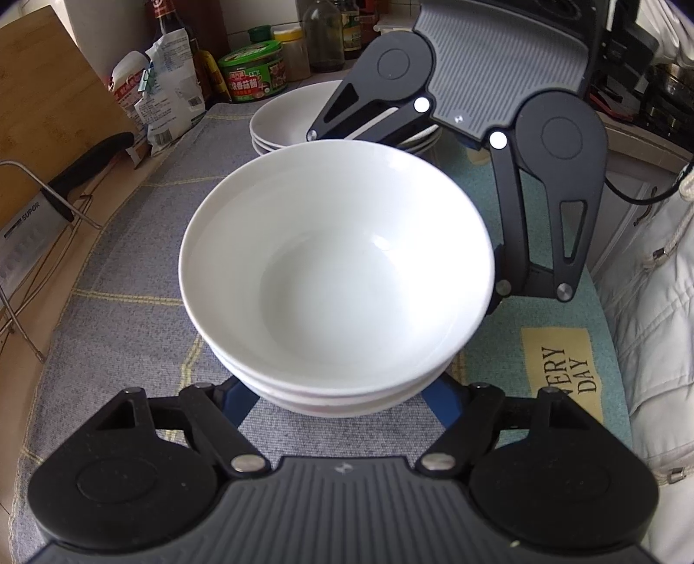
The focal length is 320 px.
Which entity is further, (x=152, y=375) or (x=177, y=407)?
(x=152, y=375)

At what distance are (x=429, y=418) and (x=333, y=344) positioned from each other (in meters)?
0.07

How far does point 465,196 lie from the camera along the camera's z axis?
0.11m

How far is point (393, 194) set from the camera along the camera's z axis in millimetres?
133

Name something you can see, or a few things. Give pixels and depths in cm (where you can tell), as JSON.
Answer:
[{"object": "teal band", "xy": [490, 347]}, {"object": "grey checked cloth", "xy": [129, 303], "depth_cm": 21.0}, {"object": "desk", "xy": [26, 390]}]

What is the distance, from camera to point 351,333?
0.13 meters

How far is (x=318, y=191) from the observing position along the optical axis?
137 millimetres

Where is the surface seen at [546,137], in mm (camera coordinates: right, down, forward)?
(80, -60, 99)

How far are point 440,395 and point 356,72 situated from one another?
0.16m

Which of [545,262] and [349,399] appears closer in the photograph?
[349,399]

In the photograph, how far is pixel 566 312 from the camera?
0.587 ft

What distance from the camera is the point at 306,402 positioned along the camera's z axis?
8.5 cm

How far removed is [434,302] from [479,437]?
0.215 ft

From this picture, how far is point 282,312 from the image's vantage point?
13.5cm

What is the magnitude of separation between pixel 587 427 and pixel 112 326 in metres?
0.28

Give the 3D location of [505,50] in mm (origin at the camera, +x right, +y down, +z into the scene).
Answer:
(68, -100, 95)

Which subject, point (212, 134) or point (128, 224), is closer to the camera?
point (128, 224)

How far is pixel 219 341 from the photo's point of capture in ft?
0.31
